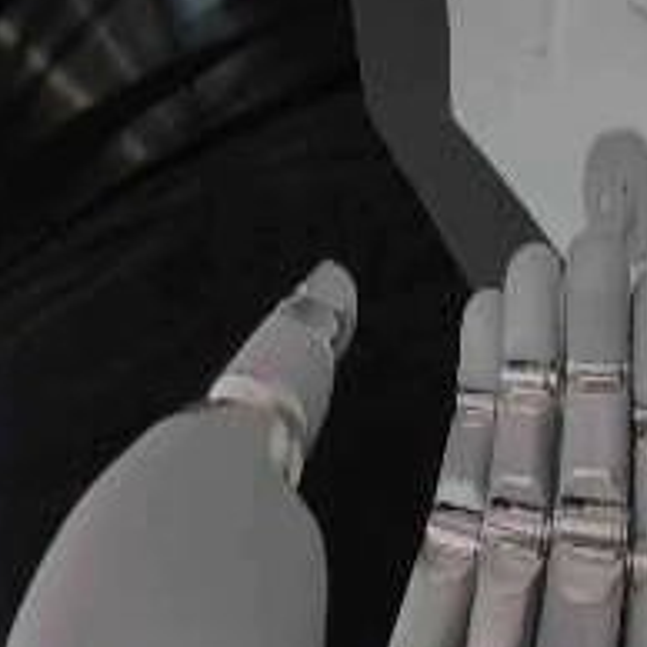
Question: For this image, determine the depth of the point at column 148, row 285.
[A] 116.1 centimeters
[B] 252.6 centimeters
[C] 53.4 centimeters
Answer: A

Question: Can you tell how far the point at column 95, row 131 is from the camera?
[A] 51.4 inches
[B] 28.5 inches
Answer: A

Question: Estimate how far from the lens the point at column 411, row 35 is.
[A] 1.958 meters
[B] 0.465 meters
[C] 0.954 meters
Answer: B

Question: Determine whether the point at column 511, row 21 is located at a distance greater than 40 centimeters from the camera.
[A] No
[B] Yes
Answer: A

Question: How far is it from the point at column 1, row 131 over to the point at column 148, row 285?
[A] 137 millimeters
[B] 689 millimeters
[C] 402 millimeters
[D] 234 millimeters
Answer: B

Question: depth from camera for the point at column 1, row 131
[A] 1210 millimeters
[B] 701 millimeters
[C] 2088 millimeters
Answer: A

